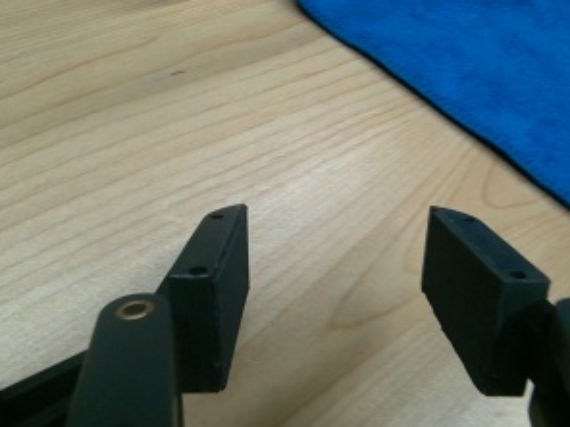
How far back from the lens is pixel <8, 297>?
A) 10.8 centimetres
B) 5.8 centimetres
A
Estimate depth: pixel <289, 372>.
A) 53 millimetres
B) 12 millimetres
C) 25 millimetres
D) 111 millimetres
D
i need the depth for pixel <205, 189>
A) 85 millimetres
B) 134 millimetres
B
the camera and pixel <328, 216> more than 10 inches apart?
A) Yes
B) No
B
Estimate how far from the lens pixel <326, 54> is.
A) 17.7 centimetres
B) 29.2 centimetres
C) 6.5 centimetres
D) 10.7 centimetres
A
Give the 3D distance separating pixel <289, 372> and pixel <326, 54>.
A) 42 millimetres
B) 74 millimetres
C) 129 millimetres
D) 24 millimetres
C
